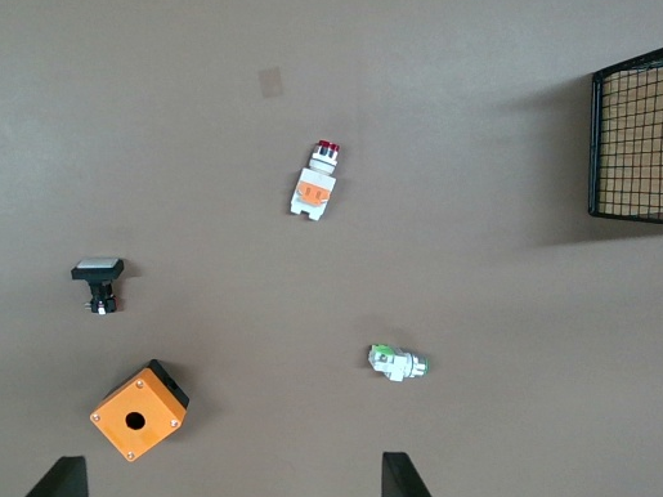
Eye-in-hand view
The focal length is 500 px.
Camera-to-orange box range?
(a) 370 millimetres (b) 545 millimetres
(b)

Looking at the picture, what's the actual width of the orange box?
(a) 95 millimetres (b) 189 millimetres
(a)

